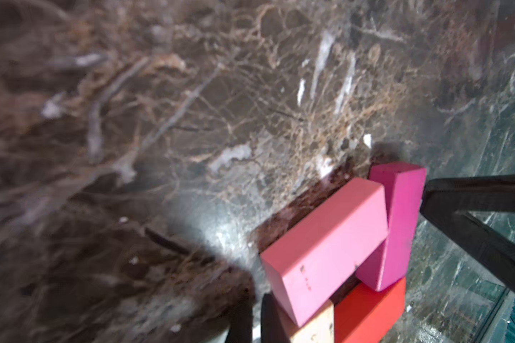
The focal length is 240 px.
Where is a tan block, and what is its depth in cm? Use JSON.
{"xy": [311, 339], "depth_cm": 10.1}
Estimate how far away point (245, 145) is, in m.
0.081
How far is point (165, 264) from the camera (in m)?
0.075
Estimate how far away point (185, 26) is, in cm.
6.4
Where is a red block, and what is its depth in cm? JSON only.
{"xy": [368, 312], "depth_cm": 12.5}
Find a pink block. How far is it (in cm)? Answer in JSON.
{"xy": [321, 251], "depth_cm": 9.0}
